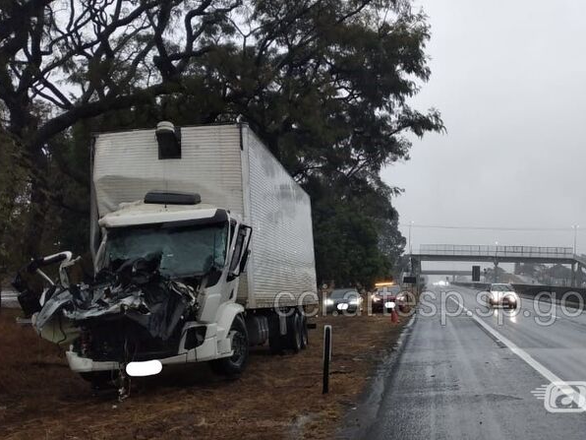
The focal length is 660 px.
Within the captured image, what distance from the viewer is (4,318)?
19503 millimetres

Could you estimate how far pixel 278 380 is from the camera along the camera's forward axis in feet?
36.7

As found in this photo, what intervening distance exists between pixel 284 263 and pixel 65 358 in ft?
16.0

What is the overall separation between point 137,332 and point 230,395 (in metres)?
1.82

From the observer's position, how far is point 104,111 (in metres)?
19.0

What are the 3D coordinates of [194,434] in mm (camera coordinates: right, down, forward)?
(-1083, 2355, 7262)

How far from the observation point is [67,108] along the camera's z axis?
72.9 ft

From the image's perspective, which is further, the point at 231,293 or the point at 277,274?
the point at 277,274

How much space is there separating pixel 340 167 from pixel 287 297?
19.2 metres

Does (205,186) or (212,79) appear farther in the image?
(212,79)

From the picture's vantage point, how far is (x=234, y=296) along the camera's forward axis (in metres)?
10.9

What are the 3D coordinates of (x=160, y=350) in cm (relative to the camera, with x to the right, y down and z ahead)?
(-184, 183, 925)

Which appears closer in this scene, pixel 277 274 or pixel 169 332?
pixel 169 332

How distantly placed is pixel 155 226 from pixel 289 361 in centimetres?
493

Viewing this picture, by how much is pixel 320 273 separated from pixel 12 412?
3165cm

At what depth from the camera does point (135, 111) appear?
66.1ft

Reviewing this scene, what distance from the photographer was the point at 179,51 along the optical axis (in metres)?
24.5

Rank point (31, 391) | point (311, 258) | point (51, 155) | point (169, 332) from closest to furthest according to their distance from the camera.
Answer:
point (169, 332) < point (31, 391) < point (311, 258) < point (51, 155)

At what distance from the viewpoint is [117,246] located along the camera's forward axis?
1051 cm

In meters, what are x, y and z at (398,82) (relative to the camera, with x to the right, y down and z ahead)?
(4.04, -5.26, 24.85)

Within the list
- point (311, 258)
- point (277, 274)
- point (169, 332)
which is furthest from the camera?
point (311, 258)

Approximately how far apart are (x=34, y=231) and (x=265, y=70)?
971 cm

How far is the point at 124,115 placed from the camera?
20502mm
